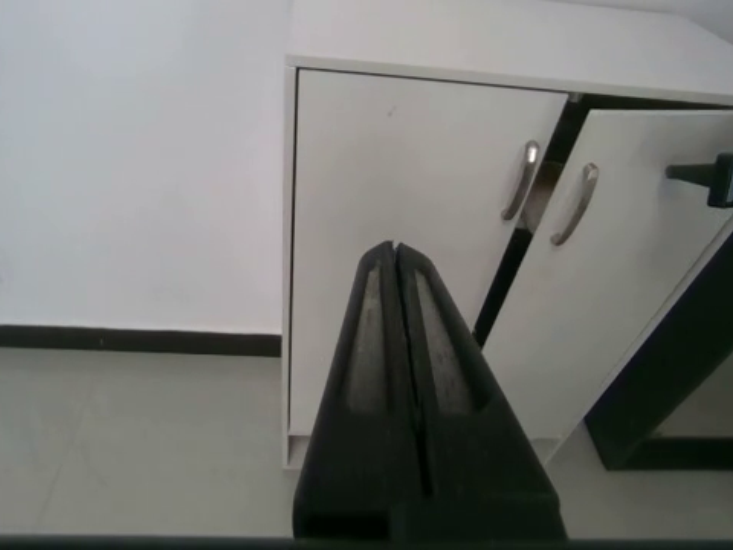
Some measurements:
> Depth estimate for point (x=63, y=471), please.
86.2 centimeters.
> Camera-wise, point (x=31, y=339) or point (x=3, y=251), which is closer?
Point (x=3, y=251).
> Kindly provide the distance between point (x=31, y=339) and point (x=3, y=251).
23.1 centimeters.
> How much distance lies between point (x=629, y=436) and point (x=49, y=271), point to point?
110.1 centimeters.
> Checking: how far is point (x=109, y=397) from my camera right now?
96.3 centimeters.
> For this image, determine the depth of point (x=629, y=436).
92.3 centimeters.
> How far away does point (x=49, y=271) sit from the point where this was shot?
88.9 centimeters.
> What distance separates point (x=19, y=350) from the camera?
100.5 centimeters.
